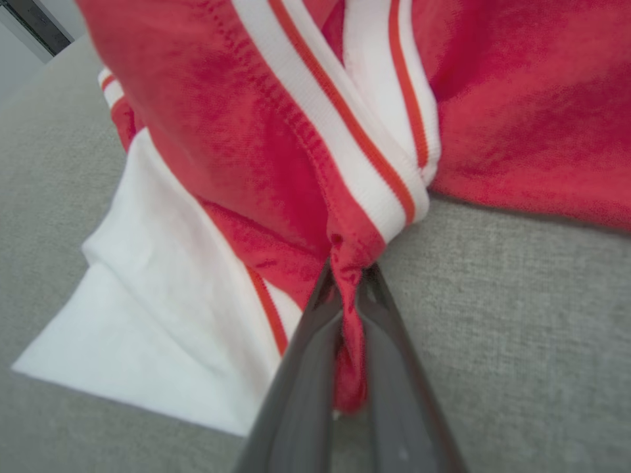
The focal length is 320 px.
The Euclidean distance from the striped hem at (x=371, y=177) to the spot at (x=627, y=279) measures 0.066 meters.
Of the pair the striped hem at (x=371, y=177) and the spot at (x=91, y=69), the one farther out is the spot at (x=91, y=69).
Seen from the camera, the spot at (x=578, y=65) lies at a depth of 0.073 meters.
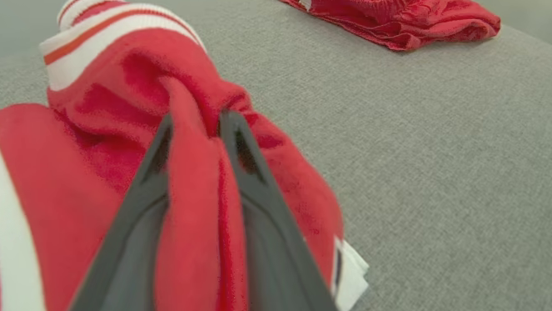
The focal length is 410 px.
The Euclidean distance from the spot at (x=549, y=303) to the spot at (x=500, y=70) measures 0.269 meters.
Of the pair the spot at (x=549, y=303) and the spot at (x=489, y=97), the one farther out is the spot at (x=489, y=97).
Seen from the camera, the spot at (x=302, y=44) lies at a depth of 0.389 meters.
